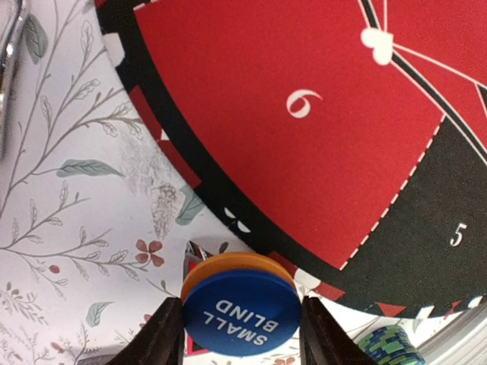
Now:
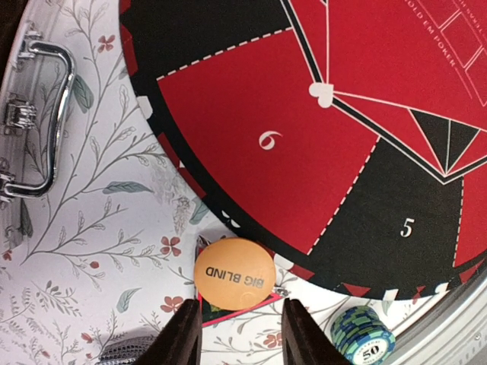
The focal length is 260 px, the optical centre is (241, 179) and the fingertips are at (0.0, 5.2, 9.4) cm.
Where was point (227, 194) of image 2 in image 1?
[233, 183]
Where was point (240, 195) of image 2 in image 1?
[254, 186]
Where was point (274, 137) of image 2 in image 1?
[309, 99]
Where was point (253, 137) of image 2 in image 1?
[278, 97]
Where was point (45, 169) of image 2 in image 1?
out of view
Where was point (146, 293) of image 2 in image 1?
[120, 308]
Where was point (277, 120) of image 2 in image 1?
[315, 75]
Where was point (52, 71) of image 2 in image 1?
[4, 15]
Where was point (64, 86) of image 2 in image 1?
[12, 28]
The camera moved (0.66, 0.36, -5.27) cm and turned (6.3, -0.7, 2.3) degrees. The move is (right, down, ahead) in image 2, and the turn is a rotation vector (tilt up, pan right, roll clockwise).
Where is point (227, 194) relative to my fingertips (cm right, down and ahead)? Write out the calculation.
In image 1: (233, 183)
Lens distortion: small
With the camera's turn undone = (233, 183) rotated by (-6.3, 0.7, -2.3) degrees = (237, 212)
Shift in y = 212 − 194 = 18 px
Pixels from centre = 212 − 179 = 33 px
Depth = (focal length × move down − pixels from centre × move ahead) / shift = (260 × 0.36 − 33 × (-5.27)) / 18 = (93.6 − (-173.91)) / 18 = 267.51 / 18 = 14.9 cm
Right of the camera = (x − centre x) × depth / focal length = (227 − 241) × 14.9 / 260 = -0.8 cm
Down from the camera = (y − centre y) × depth / focal length = (194 − 179) × 14.9 / 260 = 0.9 cm
Offset = (right, down, depth) − fingertips = (-0.8, 0.9, 14.9) − (0.0, 5.2, 9.4) = (-0.8, -4.3, 5.5) cm
If I closed now, would that point be between the fingertips? no
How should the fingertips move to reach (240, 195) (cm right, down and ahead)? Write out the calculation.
In image 1: (254, 186)
Lens distortion: small
With the camera's turn undone = (254, 186) rotated by (-6.3, 0.7, -2.3) degrees = (258, 214)
Shift in y = 214 − 195 = 19 px
Pixels from centre = 214 − 179 = 35 px
Depth = (focal length × move down − pixels from centre × move ahead) / shift = (260 × 0.36 − 35 × (-5.27)) / 19 = (93.6 − (-184.45)) / 19 = 278.05 / 19 = 14.6 cm
Right of the camera = (x − centre x) × depth / focal length = (240 − 241) × 14.6 / 260 = -0.1 cm
Down from the camera = (y − centre y) × depth / focal length = (195 − 179) × 14.6 / 260 = 0.9 cm
Offset = (right, down, depth) − fingertips = (-0.1, 0.9, 14.6) − (0.0, 5.2, 9.4) = (-0.1, -4.3, 5.2) cm
If I closed now, would that point be between the fingertips? no
